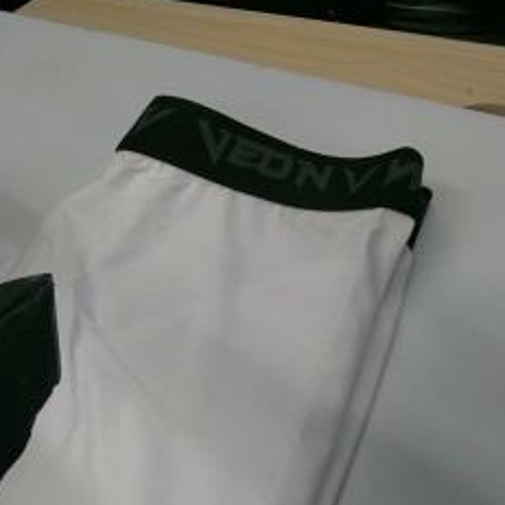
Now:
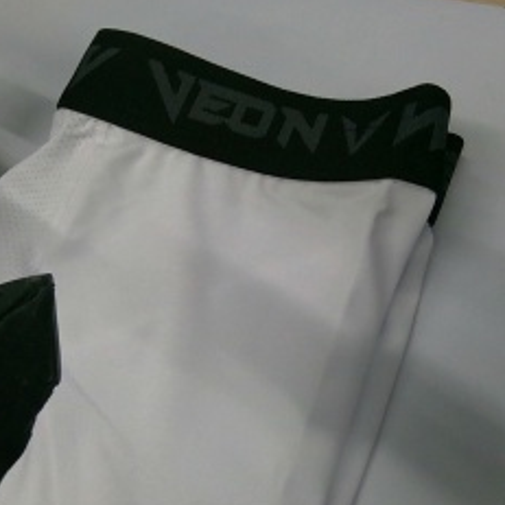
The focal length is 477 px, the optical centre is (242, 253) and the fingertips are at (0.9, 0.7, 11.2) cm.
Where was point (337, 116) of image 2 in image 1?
[340, 168]
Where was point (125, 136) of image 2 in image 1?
[175, 172]
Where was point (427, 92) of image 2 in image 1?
[406, 152]
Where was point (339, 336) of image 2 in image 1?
[342, 325]
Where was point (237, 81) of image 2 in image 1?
[264, 140]
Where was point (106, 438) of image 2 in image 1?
[146, 408]
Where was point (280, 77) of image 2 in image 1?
[295, 142]
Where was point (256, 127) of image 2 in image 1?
[279, 172]
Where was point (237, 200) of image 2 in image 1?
[262, 223]
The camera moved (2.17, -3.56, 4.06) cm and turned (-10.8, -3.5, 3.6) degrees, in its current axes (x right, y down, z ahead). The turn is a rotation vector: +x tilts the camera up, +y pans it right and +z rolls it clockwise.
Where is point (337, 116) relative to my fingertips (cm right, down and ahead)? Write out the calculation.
Same point in image 1: (340, 168)
Lens distortion: small
Without the rotation = (340, 168) rotated by (10.8, 3.5, -3.6) degrees = (368, 61)
Parallax in y = 61 - 116 = -55 px
Pixels from centre = 61 - 253 = -192 px
Depth = (focal length * move down - pixels from centre * move ahead) / parallax = (477 * (-3.56) - (-192) * 4.06) / (-55) = (-1698.12 - (-779.52)) / (-55) = -918.6 / (-55) = 16.7 cm
Right of the camera = (x - centre x) * depth / focal length = (337 - 242) * 16.7 / 477 = 3.3 cm
Down from the camera = (y - centre y) * depth / focal length = (116 - 253) * 16.7 / 477 = -4.8 cm
From the fingertips = (right, down, depth) - fingertips = (3.3, -4.8, 16.7) - (0.9, 0.7, 11.2) = (2.4, -5.5, 5.5) cm
Between the fingers? no
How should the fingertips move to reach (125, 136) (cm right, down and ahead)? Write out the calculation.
Same point in image 1: (175, 172)
Lens distortion: small
Without the rotation = (175, 172) rotated by (10.8, 3.5, -3.6) degrees = (194, 80)
Parallax in x = 194 - 125 = 69 px
Pixels from centre = 194 - 242 = -48 px
Depth = (focal length * move right - pixels from centre * move ahead) / parallax = (477 * 2.17 - (-48) * 4.06) / 69 = (1035.09 - (-194.88)) / 69 = 1229.97 / 69 = 17.8 cm
Right of the camera = (x - centre x) * depth / focal length = (125 - 242) * 17.8 / 477 = -4.4 cm
Down from the camera = (y - centre y) * depth / focal length = (136 - 253) * 17.8 / 477 = -4.4 cm
From the fingertips = (right, down, depth) - fingertips = (-4.4, -4.4, 17.8) - (0.9, 0.7, 11.2) = (-5.3, -5.1, 6.6) cm
Between the fingers? no
